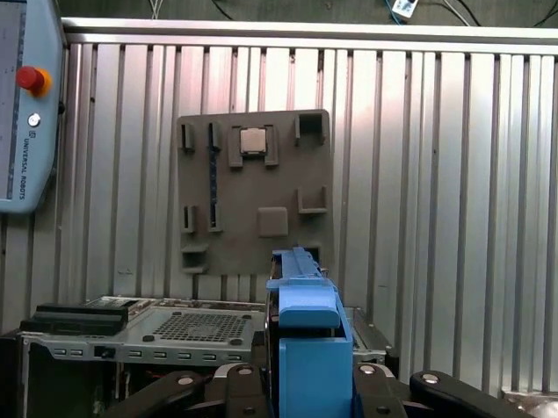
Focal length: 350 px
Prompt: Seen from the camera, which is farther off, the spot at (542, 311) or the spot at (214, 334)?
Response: spot at (542, 311)

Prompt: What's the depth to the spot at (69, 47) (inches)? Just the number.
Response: 19.6

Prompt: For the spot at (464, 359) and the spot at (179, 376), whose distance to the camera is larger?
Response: spot at (464, 359)

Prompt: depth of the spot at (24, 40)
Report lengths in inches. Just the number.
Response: 17.9

